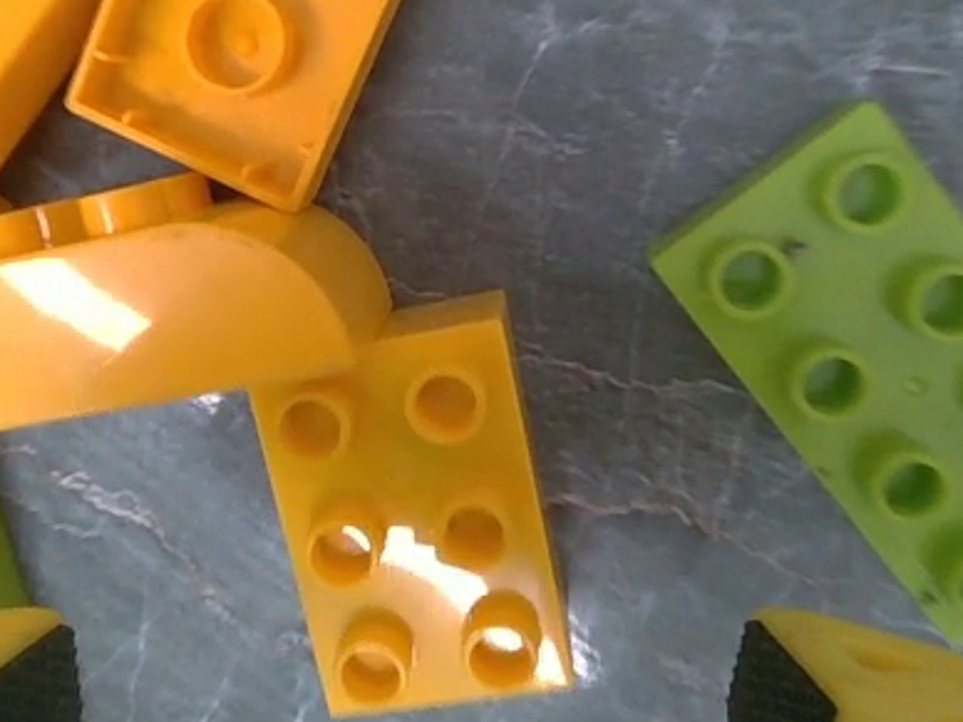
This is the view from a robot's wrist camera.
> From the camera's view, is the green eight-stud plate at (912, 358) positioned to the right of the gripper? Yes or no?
Yes.
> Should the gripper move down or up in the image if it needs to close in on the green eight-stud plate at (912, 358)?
Up.
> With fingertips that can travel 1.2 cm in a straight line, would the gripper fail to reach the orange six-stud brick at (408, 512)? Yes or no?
Yes.
